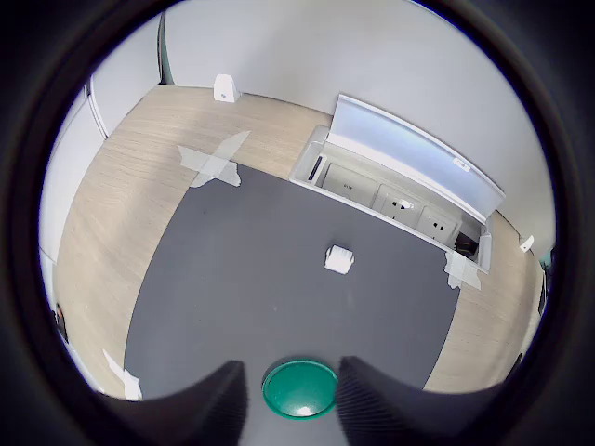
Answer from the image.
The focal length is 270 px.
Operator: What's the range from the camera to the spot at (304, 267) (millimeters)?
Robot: 286 mm
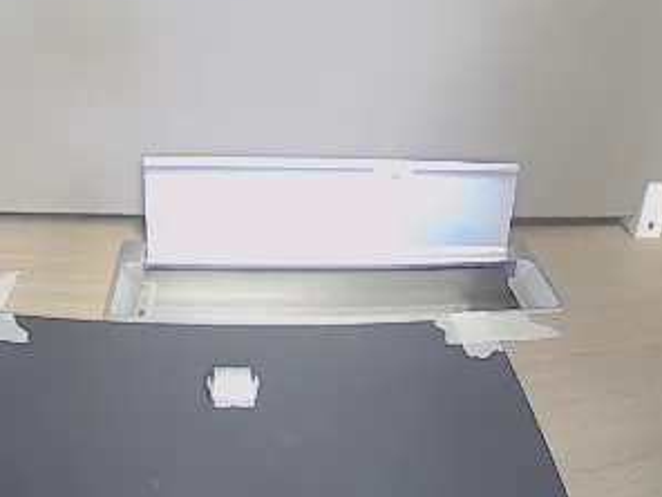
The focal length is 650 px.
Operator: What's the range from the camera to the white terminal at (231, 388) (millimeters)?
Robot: 371 mm
